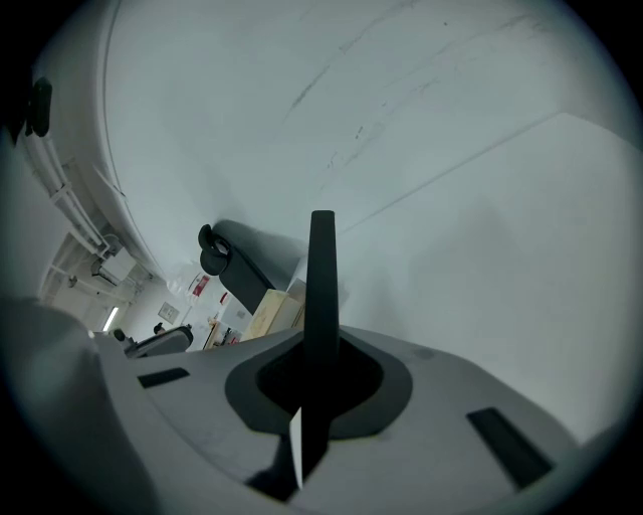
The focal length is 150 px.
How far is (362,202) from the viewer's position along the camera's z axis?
36.1 centimetres

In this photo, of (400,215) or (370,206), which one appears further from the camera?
(370,206)

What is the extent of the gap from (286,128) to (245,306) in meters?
0.859

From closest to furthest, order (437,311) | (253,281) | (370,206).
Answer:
(437,311) < (370,206) < (253,281)

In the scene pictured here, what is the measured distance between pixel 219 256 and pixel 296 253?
0.295 metres

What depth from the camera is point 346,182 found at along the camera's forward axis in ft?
1.091

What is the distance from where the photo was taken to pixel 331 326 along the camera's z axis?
7.3cm

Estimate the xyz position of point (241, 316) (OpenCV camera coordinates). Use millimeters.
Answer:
(-670, 514, 1108)

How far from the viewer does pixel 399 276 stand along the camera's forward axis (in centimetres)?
22.6

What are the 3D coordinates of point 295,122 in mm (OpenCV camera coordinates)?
(-57, -272, 254)

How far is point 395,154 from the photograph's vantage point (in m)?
0.256

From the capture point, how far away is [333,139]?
26.7cm

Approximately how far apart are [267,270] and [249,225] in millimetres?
289

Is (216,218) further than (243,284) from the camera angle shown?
No

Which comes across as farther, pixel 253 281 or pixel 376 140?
pixel 253 281

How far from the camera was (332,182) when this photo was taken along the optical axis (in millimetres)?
342

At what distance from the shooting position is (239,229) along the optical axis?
0.568m

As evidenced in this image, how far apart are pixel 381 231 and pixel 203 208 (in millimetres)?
673

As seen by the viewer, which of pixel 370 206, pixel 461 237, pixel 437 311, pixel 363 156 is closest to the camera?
pixel 437 311

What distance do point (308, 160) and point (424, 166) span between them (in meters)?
0.250

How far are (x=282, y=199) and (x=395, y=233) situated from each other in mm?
314

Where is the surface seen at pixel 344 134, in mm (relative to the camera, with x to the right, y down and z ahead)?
(41, -237, 255)

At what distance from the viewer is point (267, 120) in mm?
257
